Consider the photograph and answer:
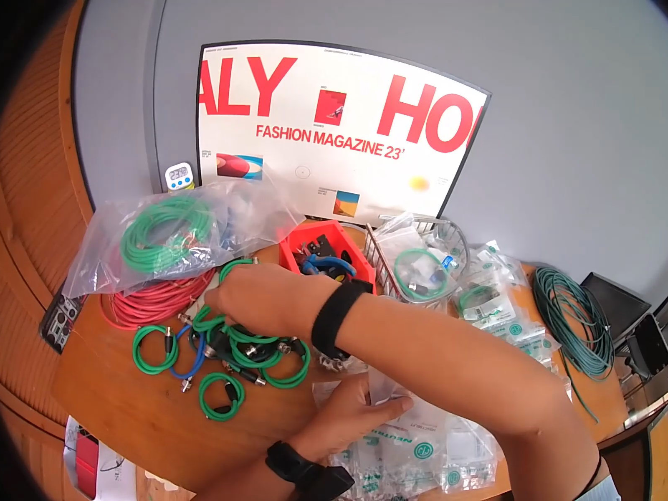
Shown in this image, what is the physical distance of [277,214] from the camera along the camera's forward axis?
534 millimetres

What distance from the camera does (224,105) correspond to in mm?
441

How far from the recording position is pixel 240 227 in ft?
1.509

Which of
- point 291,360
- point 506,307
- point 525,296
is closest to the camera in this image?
point 291,360

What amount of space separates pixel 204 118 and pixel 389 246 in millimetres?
488

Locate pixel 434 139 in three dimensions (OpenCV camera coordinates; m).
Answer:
(0.195, -0.228, 0.456)

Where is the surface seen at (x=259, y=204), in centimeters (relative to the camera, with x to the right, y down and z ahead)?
(-15.9, -9.9, 52.7)

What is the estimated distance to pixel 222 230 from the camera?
0.388 meters

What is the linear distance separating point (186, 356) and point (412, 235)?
490mm

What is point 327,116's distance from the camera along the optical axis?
0.453 m

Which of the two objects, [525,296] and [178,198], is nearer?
[178,198]

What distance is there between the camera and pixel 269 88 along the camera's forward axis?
41.8 cm

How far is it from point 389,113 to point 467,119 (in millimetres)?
162

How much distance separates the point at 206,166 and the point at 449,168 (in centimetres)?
54.9

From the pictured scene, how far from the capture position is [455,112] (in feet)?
1.348

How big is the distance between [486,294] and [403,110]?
15.66 inches

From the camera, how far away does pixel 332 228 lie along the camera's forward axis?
488 millimetres

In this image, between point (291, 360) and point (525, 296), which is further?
point (525, 296)

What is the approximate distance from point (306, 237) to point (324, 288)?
27.6 cm

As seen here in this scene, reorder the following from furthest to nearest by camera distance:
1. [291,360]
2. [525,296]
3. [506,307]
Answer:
[525,296] → [506,307] → [291,360]

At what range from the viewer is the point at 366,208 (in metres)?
0.587

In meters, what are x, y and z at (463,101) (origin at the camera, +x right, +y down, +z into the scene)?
(0.240, -0.298, 0.396)
